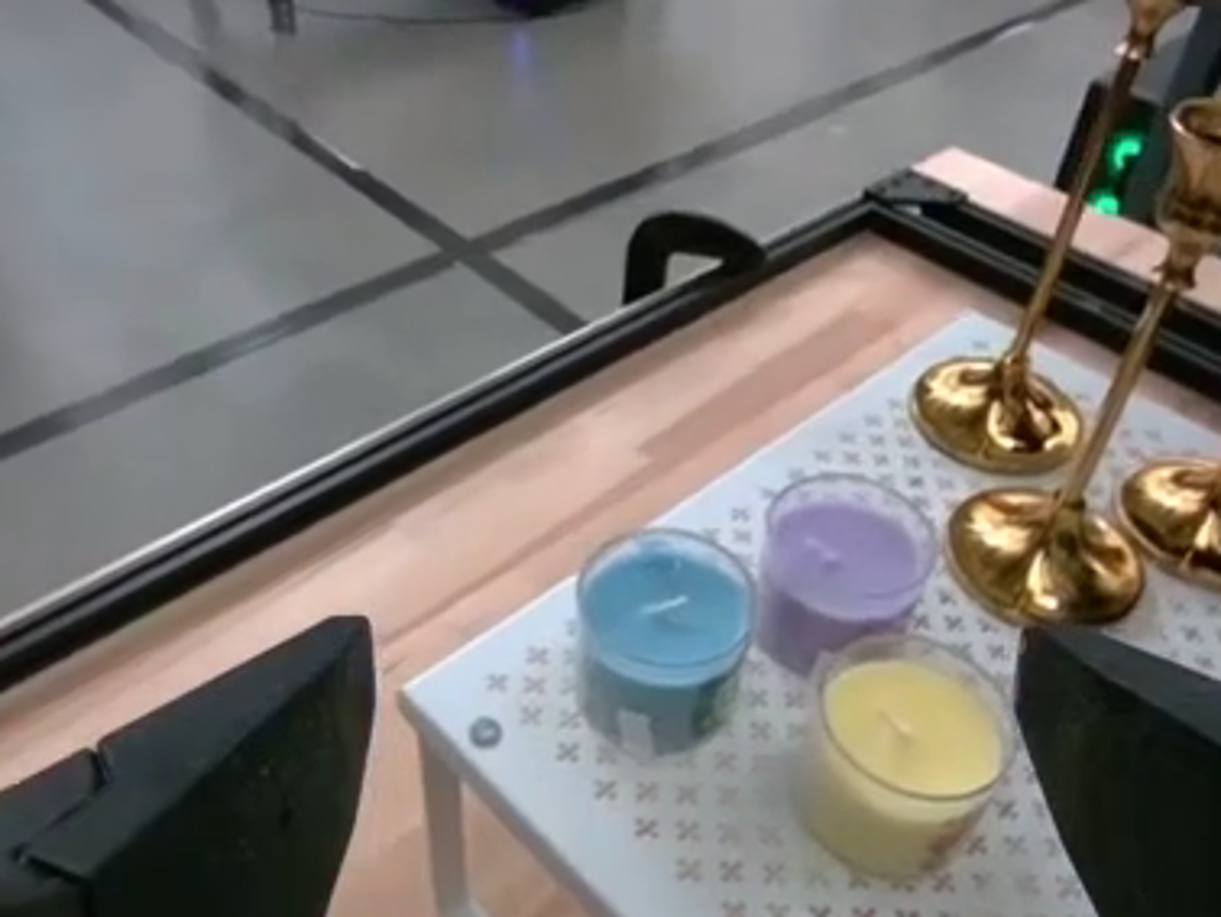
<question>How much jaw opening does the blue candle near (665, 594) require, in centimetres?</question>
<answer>About 4.5 centimetres across.</answer>
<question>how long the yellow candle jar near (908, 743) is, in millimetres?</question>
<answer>Probably 62 millimetres.</answer>
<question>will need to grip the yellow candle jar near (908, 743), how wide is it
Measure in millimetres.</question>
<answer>Close to 44 millimetres.</answer>
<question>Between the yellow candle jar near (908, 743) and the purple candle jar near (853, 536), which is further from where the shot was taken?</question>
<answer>The farther one is the purple candle jar.</answer>
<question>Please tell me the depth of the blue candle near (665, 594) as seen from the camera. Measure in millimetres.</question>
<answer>300 millimetres or so.</answer>
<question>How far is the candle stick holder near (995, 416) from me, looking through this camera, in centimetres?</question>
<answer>40.9 centimetres.</answer>
